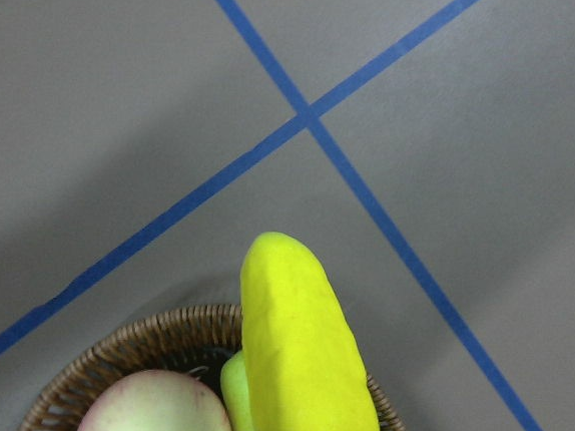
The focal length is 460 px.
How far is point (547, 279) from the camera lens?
34.8cm

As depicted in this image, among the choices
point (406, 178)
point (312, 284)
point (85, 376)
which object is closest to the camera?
point (312, 284)

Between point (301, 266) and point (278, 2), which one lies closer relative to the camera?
point (301, 266)

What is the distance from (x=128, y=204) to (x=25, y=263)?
7.7 centimetres

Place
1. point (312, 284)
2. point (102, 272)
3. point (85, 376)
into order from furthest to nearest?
point (102, 272) → point (85, 376) → point (312, 284)

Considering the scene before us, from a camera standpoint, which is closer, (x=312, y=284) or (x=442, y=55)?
(x=312, y=284)

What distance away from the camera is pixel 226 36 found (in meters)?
0.322

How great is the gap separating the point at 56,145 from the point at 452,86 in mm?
283

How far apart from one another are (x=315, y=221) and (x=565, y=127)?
206 millimetres

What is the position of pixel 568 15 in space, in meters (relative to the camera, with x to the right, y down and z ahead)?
(0.216, -0.154, 0.358)

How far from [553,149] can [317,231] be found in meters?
0.191

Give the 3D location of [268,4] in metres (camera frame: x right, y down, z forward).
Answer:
(-0.013, -0.150, 0.327)

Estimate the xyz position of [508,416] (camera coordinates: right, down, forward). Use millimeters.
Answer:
(161, 146, 340)

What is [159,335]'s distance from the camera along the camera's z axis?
10.68 inches

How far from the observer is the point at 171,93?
31.6 cm

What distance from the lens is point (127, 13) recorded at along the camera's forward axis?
1.033 feet

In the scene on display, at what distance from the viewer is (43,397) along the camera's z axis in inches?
10.23

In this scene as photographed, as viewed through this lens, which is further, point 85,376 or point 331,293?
point 85,376

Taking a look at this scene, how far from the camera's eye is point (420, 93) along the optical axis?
340 mm

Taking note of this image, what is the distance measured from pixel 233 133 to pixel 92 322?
0.159 metres

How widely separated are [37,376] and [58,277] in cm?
6.6

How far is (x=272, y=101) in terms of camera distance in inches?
12.80

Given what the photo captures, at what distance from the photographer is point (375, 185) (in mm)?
333
